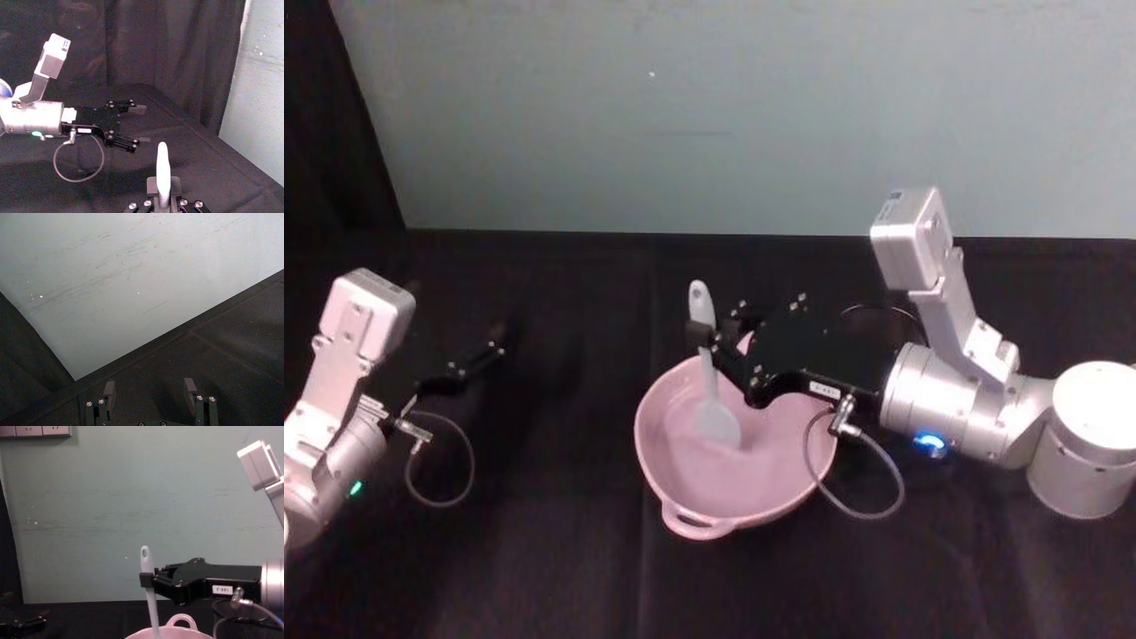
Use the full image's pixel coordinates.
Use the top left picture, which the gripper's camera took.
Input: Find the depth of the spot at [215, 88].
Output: 88.6cm.
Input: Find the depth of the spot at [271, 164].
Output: 78.0cm.
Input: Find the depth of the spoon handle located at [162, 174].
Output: 14.6cm.
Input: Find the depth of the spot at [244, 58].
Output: 82.1cm.
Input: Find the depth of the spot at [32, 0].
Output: 65.9cm.
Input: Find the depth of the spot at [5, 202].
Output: 36.9cm.
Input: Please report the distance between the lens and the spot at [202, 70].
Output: 88.5cm.
